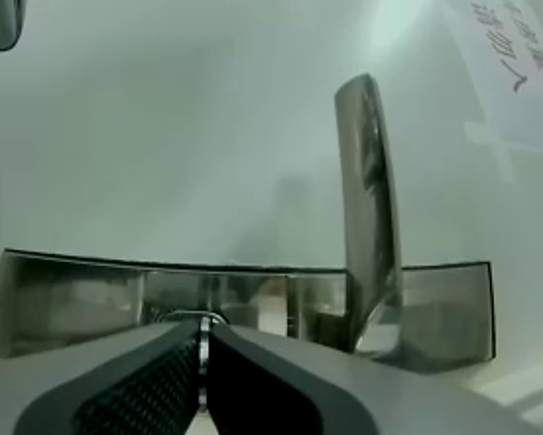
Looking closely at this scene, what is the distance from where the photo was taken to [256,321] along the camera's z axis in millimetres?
160

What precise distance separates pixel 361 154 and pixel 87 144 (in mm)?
168

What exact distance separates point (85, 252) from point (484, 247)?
0.897 feet

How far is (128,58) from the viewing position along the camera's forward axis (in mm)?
190

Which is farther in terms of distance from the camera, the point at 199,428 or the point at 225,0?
the point at 225,0

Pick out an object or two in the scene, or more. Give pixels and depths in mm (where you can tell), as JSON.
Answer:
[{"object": "lock plate", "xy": [75, 292], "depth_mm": 145}, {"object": "white panelled door", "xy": [185, 56], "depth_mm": 198}, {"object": "key", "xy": [205, 323]}, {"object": "handle", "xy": [364, 174], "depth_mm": 125}]

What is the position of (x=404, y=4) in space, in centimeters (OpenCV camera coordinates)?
(14.8, -21.6, 25.9)

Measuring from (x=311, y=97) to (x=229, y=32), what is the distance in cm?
8.8

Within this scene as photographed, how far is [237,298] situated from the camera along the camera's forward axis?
162 millimetres

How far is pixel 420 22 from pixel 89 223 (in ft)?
1.136

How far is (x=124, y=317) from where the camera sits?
5.82 inches

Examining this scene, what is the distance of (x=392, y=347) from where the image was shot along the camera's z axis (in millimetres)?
113

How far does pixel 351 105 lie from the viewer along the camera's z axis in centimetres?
13.3

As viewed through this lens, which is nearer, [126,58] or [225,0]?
[126,58]

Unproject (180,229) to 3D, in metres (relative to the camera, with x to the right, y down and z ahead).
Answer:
(-0.053, 0.008, 0.169)

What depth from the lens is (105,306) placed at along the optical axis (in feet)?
0.483

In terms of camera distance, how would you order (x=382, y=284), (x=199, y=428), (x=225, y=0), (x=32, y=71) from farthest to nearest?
(x=225, y=0) > (x=32, y=71) > (x=199, y=428) > (x=382, y=284)

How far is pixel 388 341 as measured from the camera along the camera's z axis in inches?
4.42
